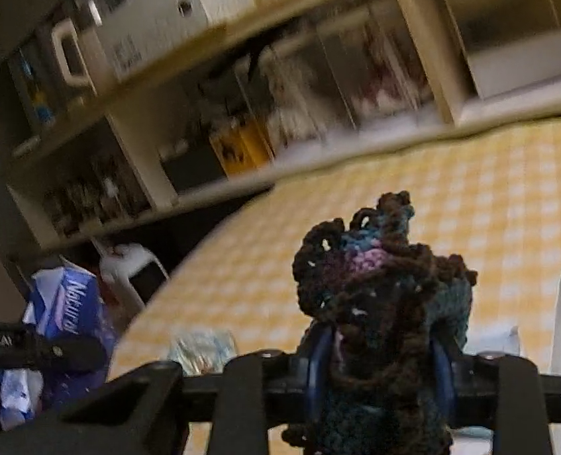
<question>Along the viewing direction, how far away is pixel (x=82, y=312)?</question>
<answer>25.1 centimetres.</answer>
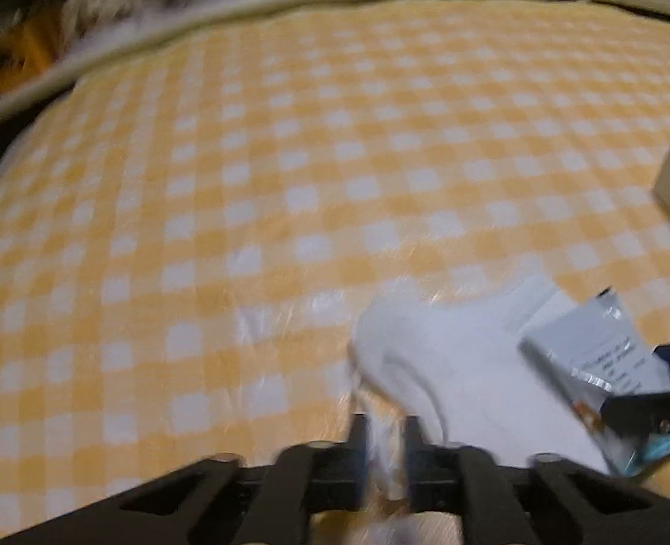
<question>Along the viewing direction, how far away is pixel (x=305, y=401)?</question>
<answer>19.9 centimetres.</answer>
